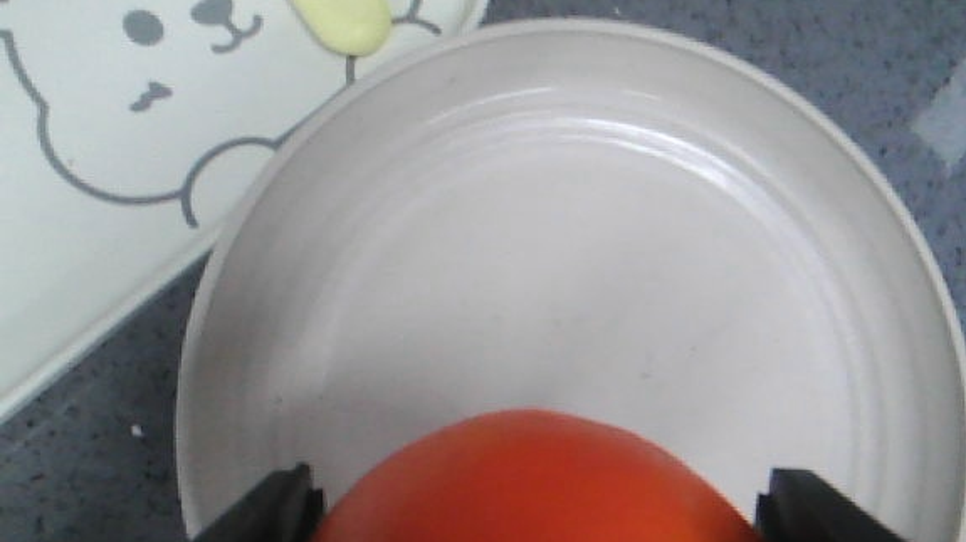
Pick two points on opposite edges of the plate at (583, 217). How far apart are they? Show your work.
Real size ≈ 18.6 cm
Opposite edges: (209, 269), (950, 301)
Size in pixels = sqrt((950 - 209)^2 + (301 - 269)^2) = 742 px
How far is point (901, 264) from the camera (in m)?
0.22
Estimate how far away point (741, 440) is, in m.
0.23
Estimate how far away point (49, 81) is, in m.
0.21
